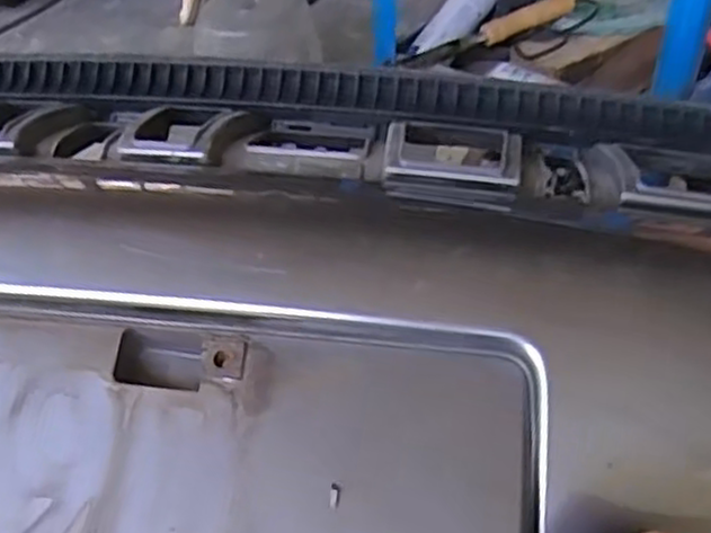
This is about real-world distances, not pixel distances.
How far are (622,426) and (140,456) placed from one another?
498 millimetres

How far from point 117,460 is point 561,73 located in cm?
77.2

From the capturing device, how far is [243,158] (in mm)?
441

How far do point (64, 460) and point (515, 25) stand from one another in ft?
2.65

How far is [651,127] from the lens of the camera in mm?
499

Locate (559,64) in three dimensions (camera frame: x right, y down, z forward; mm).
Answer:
(233, -233, 973)

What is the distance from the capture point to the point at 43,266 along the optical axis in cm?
37.3

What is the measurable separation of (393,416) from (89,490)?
133mm

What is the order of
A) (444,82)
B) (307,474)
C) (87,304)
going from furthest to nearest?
(444,82) → (87,304) → (307,474)

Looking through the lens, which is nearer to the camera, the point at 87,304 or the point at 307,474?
the point at 307,474

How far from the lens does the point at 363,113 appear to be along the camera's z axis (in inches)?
19.89

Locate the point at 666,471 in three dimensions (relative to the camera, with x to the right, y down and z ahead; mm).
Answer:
(261, 175, 708)

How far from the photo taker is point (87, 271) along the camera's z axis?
1.212ft

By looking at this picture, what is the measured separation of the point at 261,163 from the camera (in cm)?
43.9

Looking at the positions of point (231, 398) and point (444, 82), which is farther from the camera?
point (444, 82)

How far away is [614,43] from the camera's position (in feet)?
3.27

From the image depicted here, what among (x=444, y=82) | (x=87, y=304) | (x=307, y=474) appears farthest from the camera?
(x=444, y=82)

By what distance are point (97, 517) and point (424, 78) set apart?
1.041ft

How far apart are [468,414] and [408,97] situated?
232 millimetres

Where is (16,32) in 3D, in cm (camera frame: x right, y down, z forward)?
(-89.6, -61.4, 209.5)

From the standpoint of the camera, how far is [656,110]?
504 millimetres

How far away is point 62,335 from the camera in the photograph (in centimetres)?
36.6
